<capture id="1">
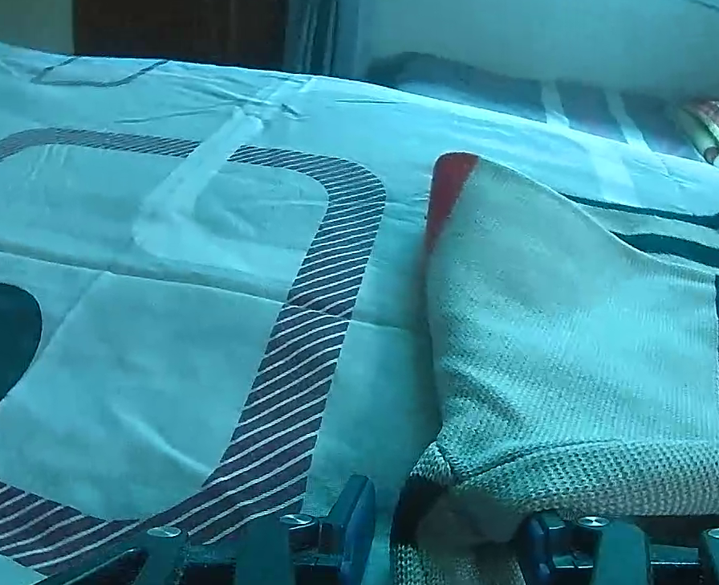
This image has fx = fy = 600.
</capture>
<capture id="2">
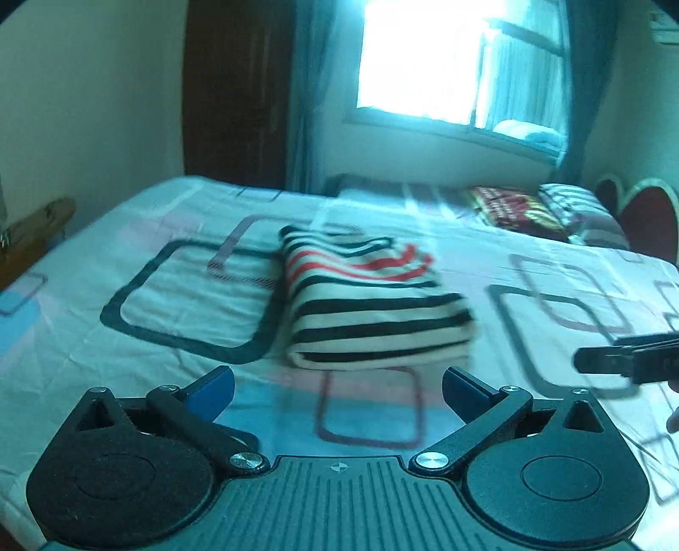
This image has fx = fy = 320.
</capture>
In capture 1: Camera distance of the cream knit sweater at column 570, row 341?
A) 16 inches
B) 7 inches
B)
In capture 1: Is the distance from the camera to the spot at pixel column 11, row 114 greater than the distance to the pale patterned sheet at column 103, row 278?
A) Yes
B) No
A)
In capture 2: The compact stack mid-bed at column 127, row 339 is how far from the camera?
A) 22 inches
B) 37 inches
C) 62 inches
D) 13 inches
D)
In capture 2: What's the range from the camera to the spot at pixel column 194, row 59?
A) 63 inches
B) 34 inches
A)
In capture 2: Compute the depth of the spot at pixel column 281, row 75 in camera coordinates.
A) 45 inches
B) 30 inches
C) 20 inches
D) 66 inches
D)
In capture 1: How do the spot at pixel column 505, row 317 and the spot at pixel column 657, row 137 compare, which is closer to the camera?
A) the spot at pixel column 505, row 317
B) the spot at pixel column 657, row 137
A)
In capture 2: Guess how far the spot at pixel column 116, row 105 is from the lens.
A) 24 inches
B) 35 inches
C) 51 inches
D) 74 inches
C)
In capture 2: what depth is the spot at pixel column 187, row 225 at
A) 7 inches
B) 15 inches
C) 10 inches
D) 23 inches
D)
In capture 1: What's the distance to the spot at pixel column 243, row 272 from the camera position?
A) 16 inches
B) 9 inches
B)
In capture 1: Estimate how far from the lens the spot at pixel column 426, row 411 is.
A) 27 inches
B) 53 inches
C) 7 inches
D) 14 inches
C)
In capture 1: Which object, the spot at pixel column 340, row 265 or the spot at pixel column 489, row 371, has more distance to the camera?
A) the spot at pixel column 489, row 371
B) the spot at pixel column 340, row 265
B)
